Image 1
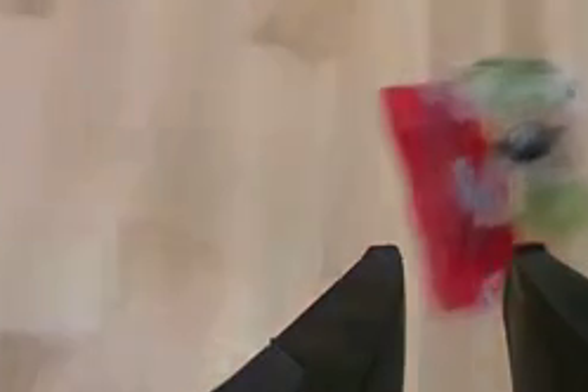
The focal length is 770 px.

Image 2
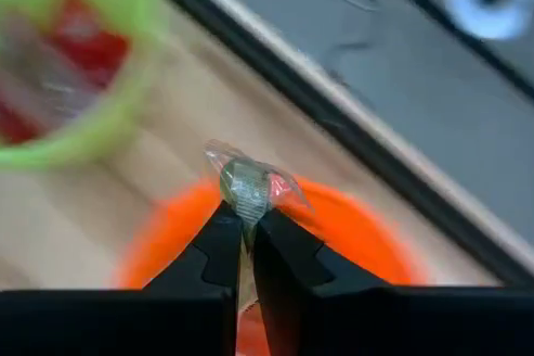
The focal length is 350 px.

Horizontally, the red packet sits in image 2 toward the left.
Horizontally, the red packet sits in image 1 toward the right.
